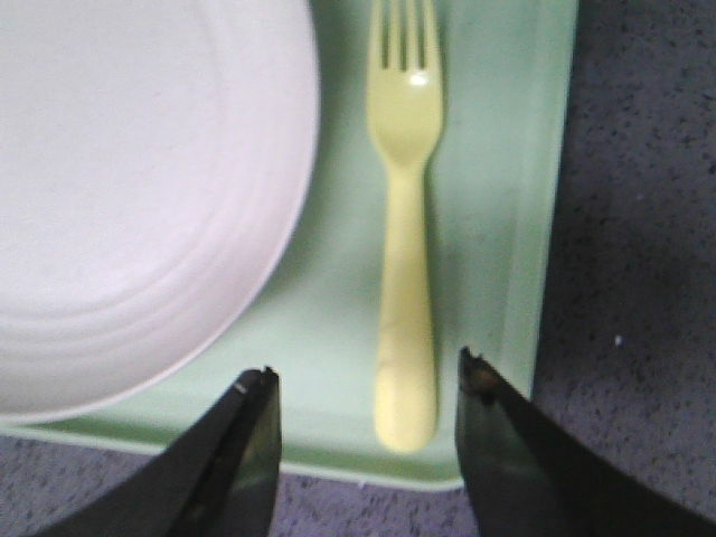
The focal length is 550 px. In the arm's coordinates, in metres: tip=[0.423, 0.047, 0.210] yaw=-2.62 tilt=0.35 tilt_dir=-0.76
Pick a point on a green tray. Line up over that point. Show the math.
Green tray: at (309, 327)
Spot straight below the gripper: (390, 335)
Error right in the picture: about -0.031 m
Error up in the picture: about 0.003 m
Picture right, in the arm's axes = (cos(yaw), sin(yaw)) = (cos(-2.62), sin(-2.62)) = (-0.867, -0.498)
Picture up, in the arm's axes = (-sin(yaw), cos(yaw)) = (0.498, -0.867)
Move = error right * picture right + error up * picture up = -0.031 * (-0.867, -0.498) + 0.003 * (0.498, -0.867) = (0.028, 0.013) m
New position = tip + move = (0.423, 0.047) + (0.028, 0.013) = (0.451, 0.060) m
Length of the move = sqrt(0.028^2 + 0.013^2) = 0.031 m
Lined up already (within 0.02 m)? 0.031 >= 0.02, so no
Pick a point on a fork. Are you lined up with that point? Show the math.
Fork: at (404, 50)
Spot straight below the gripper: (390, 335)
Error right in the picture: about 0.008 m
Error up in the picture: about 0.103 m
Picture right, in the arm's axes = (cos(yaw), sin(yaw)) = (cos(-2.62), sin(-2.62)) = (-0.867, -0.498)
Picture up, in the arm's axes = (-sin(yaw), cos(yaw)) = (0.498, -0.867)
Move = error right * picture right + error up * picture up = 0.008 * (-0.867, -0.498) + 0.103 * (0.498, -0.867) = (0.044, -0.093) m
New position = tip + move = (0.423, 0.047) + (0.044, -0.093) = (0.467, -0.046) m
Length of the move = sqrt(0.044^2 + (-0.093)^2) = 0.103 m
Lined up (within 0.02 m)? 0.103 >= 0.02, so no
